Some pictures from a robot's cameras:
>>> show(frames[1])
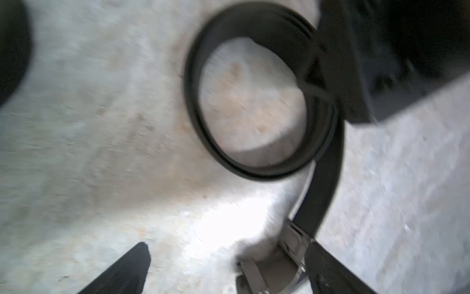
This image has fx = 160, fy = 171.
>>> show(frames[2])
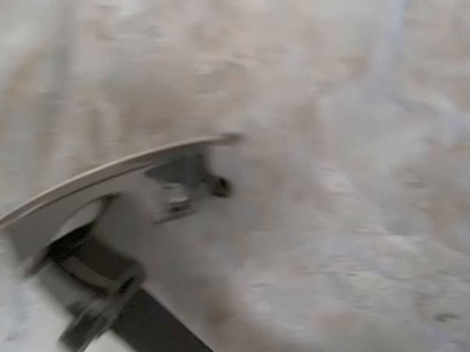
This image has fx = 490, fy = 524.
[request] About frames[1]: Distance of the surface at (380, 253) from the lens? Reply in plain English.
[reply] The camera is 7.6in from the surface at (380, 253).
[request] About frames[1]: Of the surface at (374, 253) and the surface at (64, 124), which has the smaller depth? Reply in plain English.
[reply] I'd say the surface at (64, 124).
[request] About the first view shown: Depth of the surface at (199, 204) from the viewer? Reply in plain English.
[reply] 6.4in.
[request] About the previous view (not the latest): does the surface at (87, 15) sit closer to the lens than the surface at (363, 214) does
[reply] yes
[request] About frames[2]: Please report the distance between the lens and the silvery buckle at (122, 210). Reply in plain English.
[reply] It's roughly 5.8in from the lens.
